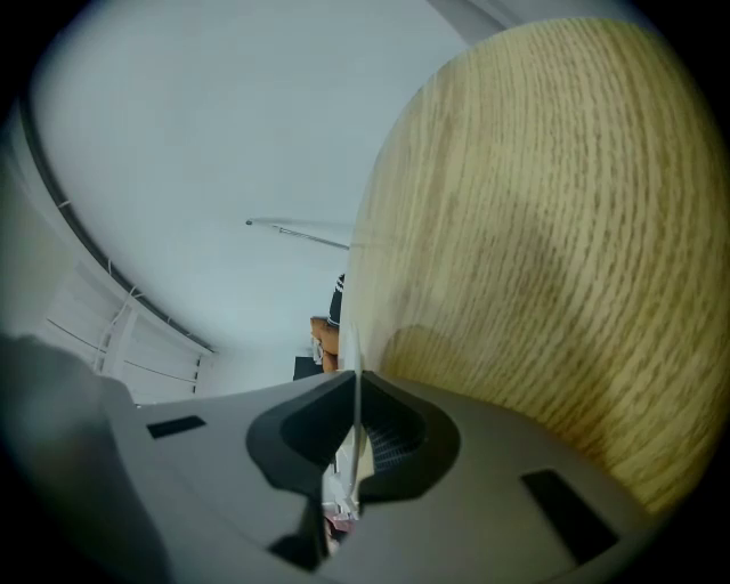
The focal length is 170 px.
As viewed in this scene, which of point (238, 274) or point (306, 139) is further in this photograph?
point (238, 274)

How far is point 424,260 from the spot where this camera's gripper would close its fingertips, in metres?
0.085

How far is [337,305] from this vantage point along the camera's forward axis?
132.3cm

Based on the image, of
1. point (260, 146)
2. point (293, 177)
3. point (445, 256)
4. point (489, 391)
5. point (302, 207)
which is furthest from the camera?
point (302, 207)

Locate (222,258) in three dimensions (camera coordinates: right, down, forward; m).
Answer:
(-0.835, -0.180, 0.846)

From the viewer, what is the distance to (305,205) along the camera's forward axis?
2.168 feet

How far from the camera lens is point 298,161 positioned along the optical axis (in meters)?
0.503

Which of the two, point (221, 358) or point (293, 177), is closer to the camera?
point (293, 177)

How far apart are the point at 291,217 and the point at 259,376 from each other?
265.6 cm

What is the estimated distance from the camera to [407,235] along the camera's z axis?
13.4 cm

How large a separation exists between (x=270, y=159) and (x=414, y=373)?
28.65 inches

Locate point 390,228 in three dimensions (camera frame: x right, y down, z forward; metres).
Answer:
(0.028, -0.063, 0.174)

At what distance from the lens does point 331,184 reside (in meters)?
0.595

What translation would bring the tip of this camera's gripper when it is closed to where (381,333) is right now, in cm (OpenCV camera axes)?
(2.5, -0.5, 7.2)

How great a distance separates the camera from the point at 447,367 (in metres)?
0.077

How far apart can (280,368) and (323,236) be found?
2.425 metres

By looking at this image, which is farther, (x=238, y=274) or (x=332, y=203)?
(x=238, y=274)

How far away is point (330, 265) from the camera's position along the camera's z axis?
1.001 metres

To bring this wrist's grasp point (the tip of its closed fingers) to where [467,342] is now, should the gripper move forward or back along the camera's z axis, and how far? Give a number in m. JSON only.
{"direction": "back", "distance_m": 0.039}

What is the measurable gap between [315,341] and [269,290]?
2.710 ft

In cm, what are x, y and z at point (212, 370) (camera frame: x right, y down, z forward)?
(-259.5, 139.6, 222.4)

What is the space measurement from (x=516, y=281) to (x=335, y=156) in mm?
662

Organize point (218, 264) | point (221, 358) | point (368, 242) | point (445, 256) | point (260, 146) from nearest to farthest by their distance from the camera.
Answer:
1. point (445, 256)
2. point (368, 242)
3. point (260, 146)
4. point (218, 264)
5. point (221, 358)

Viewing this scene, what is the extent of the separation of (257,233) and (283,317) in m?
1.007

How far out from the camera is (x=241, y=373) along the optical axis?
2.275m

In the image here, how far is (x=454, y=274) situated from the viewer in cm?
7.9

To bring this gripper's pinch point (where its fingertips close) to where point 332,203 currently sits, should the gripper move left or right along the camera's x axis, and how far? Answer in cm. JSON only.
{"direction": "left", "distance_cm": 12.5}
